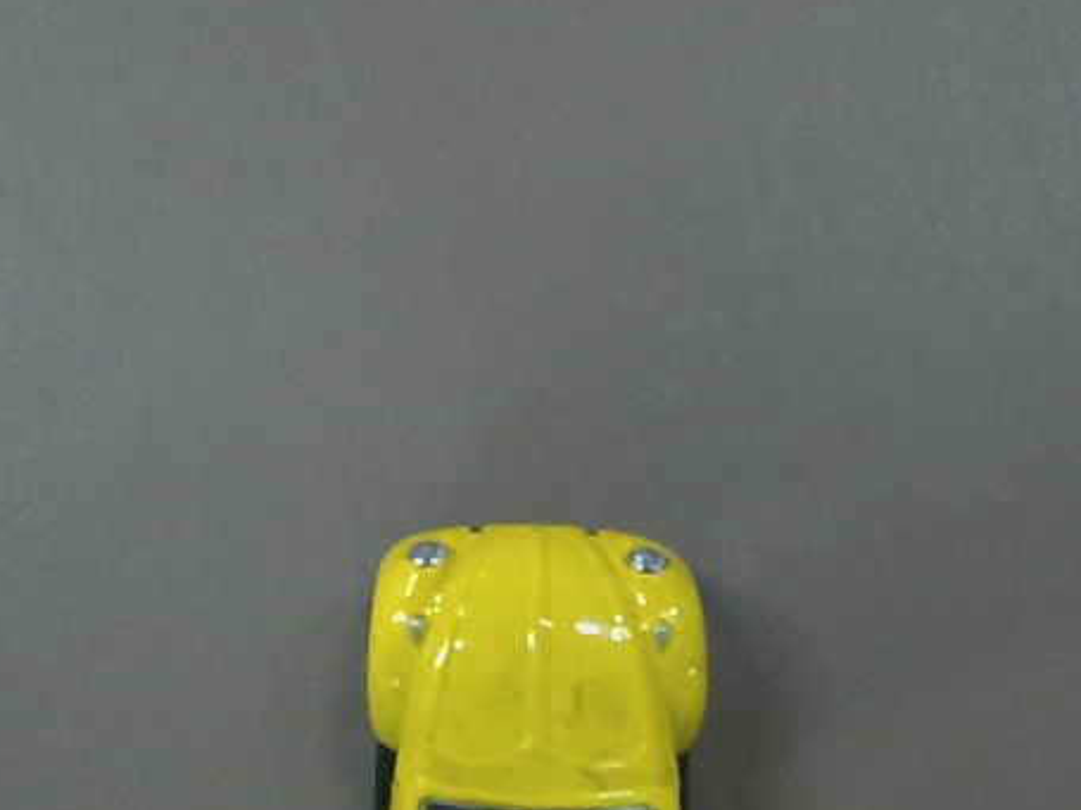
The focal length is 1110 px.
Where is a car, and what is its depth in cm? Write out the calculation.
Location: (538, 652)
Endpoints: (369, 712), (704, 712)
Size in pixels = 704 - 369 = 335 px
Real size ~ 4.3 cm
Distance = focal length * real size / size in pixels = 1110 * 4.3 / 335 = 14.2 cm
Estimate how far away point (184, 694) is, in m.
0.180
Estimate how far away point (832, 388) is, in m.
0.187
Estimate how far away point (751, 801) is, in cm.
17.1
